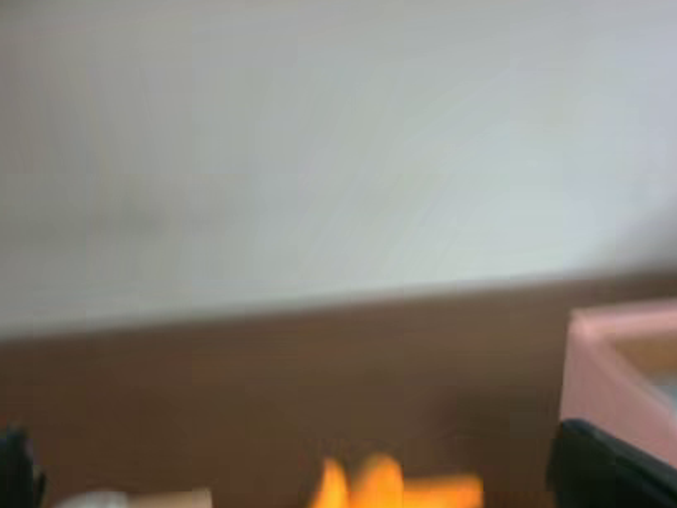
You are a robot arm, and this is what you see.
Do you think the spot at [421, 128] or the spot at [378, 493] is closer to the camera? -> spot at [378, 493]
Give me the depth of the spot at [533, 298]. (in cm) Just the number. -> 62.1
distance from camera to the spot at [360, 88] in cm? Just the number. -> 57.2
How far is it from the spot at [533, 298] over to the spot at [360, 88] in cm? Just the number. -> 30.3
What's the length of the vector from the spot at [547, 42] to the spot at [378, 493] in cm? Just the number. -> 49.4
What's the depth of the spot at [96, 78] in this frame in cm? Just the number. -> 54.3
So how far away from us is the spot at [547, 42] in this picture in cm? Just the number. -> 57.6
How far does the camera sit from the spot at [63, 67] in cm? Just the number. -> 53.6
